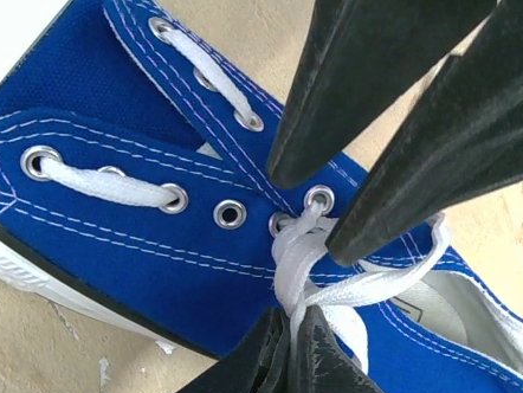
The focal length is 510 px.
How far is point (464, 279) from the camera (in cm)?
17.1
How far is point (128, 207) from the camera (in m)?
0.141
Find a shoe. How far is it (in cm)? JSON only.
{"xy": [47, 120], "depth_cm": 12.6}
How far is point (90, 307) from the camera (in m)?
0.146
